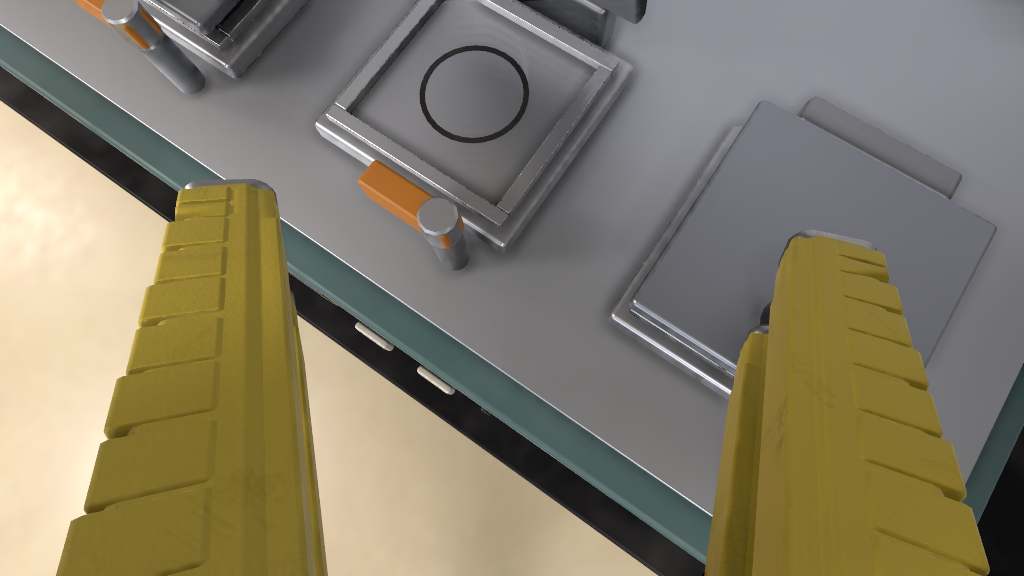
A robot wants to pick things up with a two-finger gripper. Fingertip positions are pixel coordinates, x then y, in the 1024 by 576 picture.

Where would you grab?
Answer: [[395, 251], [446, 191]]

